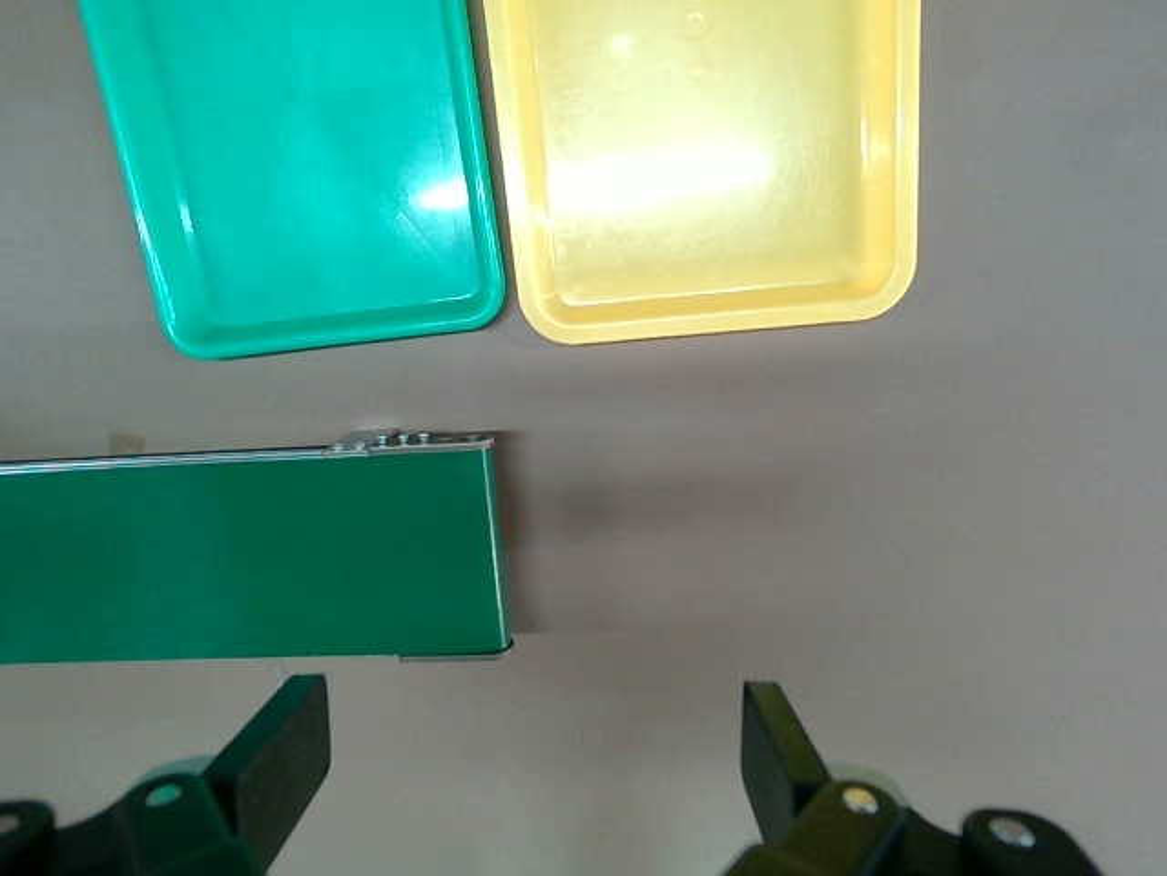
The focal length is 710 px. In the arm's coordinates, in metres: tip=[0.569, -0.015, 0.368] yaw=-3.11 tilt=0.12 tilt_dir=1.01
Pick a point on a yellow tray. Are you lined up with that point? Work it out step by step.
Yellow tray: pixel (712, 165)
Going straight down, the gripper lands at: (602, 414)
Error right in the picture ≈ 0.076 m
Error up in the picture ≈ 0.174 m
Picture right, in the arm's axes = (cos(yaw), sin(yaw)) = (cos(-3.11), sin(-3.11)) = (-1.000, -0.032)
Picture up, in the arm's axes = (-sin(yaw), cos(yaw)) = (0.032, -1.000)
Move = error right * picture right + error up * picture up = 0.076 * (-1.000, -0.032) + 0.174 * (0.032, -1.000) = (-0.070, -0.176) m
Goal = tip + move = (0.569, -0.015) + (-0.070, -0.176) = (0.499, -0.191) m
Length of the move = sqrt((-0.070)^2 + (-0.176)^2) = 0.189 m
Lined up (within 0.02 m)? 0.189 >= 0.02, so no
